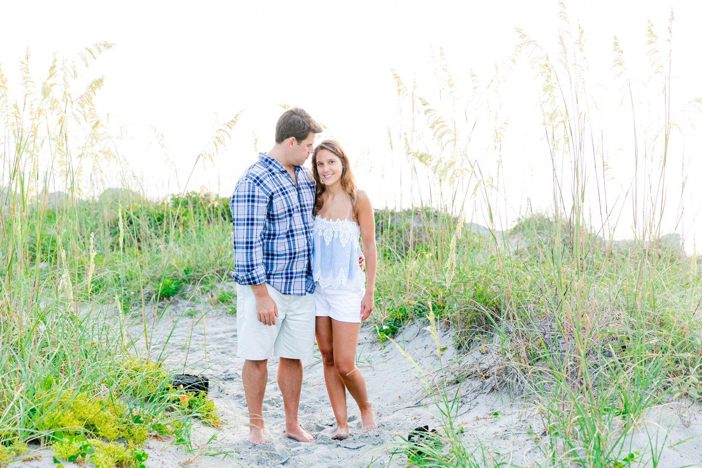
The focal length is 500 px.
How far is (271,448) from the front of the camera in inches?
124

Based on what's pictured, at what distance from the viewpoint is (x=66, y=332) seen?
311 centimetres

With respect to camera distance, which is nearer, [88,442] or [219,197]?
[88,442]

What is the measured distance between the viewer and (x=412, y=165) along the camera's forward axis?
478 centimetres

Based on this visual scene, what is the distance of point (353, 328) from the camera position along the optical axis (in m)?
3.27

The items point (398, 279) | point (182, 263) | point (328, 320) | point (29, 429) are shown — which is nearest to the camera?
point (29, 429)

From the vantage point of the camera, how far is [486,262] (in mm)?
4332

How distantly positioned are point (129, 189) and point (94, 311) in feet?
7.60

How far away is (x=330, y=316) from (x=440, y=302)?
1.23m

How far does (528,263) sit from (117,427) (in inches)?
124

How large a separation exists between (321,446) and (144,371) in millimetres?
1247

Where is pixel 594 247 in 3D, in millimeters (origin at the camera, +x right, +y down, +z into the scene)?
(2240, 121, 4586)

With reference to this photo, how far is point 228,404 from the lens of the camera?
395 cm

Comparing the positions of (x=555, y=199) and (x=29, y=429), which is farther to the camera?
(x=555, y=199)

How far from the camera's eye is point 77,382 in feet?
9.16

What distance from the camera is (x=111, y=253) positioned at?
20.9ft

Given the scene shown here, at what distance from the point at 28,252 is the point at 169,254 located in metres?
2.83

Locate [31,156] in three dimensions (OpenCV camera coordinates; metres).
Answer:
(-1.95, -0.47, 3.03)

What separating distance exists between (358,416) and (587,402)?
1782 millimetres

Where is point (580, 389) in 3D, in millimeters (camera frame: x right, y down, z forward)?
(1225, 829, 2660)

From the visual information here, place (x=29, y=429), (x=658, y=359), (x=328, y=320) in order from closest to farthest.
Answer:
(x=29, y=429) < (x=658, y=359) < (x=328, y=320)

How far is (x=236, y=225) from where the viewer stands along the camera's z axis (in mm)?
3092

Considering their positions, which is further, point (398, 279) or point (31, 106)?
point (398, 279)
